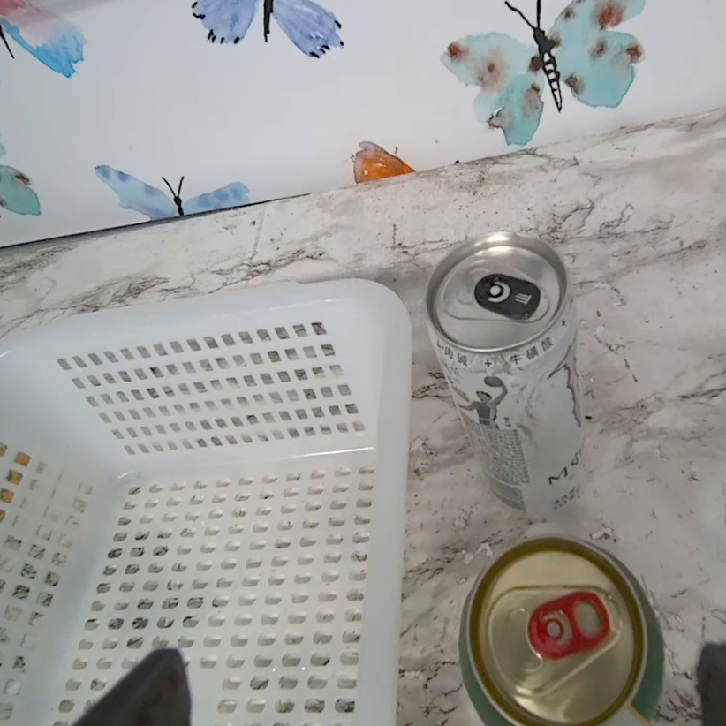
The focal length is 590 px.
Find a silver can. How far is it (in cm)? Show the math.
Location: (498, 295)
Edges: (451, 391), (574, 360)
Size in pixels = sqrt((574 - 451)^2 + (391 - 360)^2) = 127 px
Physical size ≈ 4.8 cm
Distance from the camera = focal length * physical size / size in pixels = 590 * 4.8 / 127 = 22.3 cm
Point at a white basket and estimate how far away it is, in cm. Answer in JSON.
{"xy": [151, 487], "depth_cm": 38.0}
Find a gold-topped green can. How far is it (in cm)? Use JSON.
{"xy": [563, 648], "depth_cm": 17.8}
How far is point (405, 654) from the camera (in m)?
0.295
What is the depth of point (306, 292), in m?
0.302
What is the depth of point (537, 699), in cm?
17.3
